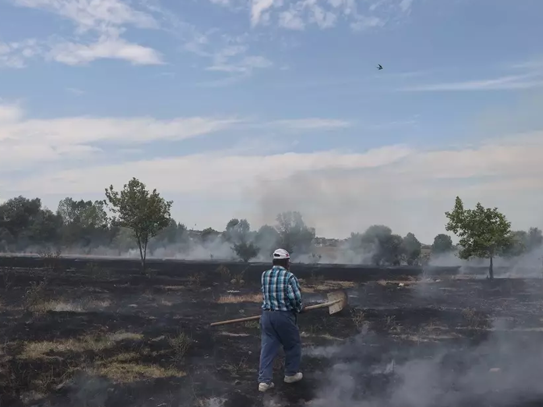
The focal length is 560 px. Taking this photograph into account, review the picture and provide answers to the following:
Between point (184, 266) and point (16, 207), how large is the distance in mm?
40759

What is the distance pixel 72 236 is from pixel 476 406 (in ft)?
253

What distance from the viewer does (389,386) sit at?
27.3ft

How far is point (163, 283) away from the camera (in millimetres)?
25205

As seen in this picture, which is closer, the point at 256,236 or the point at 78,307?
the point at 78,307

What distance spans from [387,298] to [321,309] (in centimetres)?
521

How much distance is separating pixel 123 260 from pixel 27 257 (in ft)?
25.9

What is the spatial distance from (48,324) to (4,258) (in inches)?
1419

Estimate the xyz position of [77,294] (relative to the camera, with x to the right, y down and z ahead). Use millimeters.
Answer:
(-6452, 3054, 19194)

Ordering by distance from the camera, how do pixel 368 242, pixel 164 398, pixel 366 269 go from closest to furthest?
pixel 164 398
pixel 366 269
pixel 368 242

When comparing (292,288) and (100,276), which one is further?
(100,276)

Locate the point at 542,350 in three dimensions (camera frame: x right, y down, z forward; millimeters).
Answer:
(5515, 2998, 11041)

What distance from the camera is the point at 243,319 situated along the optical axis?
10458mm

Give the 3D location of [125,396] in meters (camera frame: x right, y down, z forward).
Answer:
(-1.95, 2.61, 7.71)

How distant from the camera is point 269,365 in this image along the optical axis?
8.01 meters

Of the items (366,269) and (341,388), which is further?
(366,269)

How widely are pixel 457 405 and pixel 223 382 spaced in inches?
133

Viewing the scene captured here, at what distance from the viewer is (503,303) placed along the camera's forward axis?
19.3 metres

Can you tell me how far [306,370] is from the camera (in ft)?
30.1

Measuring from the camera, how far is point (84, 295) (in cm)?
1908

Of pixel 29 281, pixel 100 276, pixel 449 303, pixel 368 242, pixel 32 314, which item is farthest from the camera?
pixel 368 242

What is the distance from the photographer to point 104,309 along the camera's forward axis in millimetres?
15692

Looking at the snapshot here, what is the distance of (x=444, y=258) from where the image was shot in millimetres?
69754
